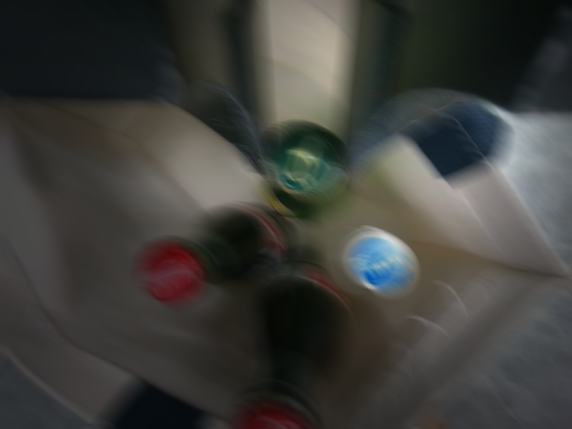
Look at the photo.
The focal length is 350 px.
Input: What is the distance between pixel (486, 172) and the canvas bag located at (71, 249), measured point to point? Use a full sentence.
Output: The 3D distance between pixel (486, 172) and the canvas bag located at (71, 249) comes to 0.220 m.
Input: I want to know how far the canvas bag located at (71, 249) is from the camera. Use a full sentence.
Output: The depth at the canvas bag located at (71, 249) is 0.206 m.
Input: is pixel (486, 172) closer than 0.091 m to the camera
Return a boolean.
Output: False
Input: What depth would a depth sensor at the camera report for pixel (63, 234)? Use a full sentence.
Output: The camera sees pixel (63, 234) at a depth of 0.207 m.
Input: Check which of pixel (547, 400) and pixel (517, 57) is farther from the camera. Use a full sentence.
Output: Between pixel (547, 400) and pixel (517, 57), the greater distance from the camera belongs to pixel (547, 400).
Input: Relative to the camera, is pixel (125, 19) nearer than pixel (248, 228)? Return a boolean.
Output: True
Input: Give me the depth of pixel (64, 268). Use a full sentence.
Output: The camera is separated from pixel (64, 268) by 0.192 m.
